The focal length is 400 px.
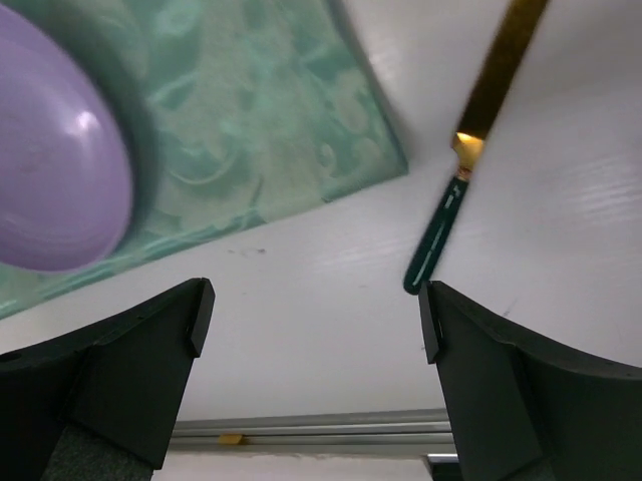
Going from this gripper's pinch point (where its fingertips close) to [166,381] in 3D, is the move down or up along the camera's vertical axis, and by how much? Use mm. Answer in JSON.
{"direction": "down", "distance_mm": 23}

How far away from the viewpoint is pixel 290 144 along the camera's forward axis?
0.23m

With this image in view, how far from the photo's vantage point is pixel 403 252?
24.6 cm

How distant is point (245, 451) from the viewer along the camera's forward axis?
41.4 centimetres

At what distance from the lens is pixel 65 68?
0.842 feet

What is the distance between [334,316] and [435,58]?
0.18 metres

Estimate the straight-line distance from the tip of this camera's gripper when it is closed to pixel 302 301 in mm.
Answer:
148

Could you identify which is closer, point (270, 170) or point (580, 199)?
point (580, 199)

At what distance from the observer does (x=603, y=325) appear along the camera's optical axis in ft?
0.74

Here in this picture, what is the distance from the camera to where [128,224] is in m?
0.29

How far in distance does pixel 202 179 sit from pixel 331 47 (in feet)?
0.40

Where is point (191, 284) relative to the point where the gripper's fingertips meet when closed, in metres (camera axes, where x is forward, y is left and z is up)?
(-0.012, 0.043, 0.003)

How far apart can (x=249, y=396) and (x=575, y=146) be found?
1.092 feet

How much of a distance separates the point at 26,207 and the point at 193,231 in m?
0.15

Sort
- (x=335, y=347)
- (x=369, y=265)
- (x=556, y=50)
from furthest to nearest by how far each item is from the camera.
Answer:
(x=335, y=347)
(x=369, y=265)
(x=556, y=50)

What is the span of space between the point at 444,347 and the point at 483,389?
0.03m

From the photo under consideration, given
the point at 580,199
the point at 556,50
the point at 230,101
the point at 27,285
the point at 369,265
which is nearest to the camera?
the point at 556,50

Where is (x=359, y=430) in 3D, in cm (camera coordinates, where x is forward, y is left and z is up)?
(34.6, -2.6, -17.0)

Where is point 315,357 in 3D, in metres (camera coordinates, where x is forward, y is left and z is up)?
(0.318, 0.012, -0.097)

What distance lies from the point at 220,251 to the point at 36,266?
155 millimetres

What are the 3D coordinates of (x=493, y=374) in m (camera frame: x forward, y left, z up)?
(0.088, -0.037, -0.031)

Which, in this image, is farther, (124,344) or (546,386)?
(124,344)

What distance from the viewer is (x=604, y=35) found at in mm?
165

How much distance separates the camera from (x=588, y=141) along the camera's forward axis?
185mm

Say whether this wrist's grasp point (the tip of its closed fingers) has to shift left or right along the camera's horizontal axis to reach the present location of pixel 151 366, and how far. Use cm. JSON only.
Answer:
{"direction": "left", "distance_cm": 4.2}

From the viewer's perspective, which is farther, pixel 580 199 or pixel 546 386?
pixel 580 199

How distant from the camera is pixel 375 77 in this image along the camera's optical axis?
0.662 feet
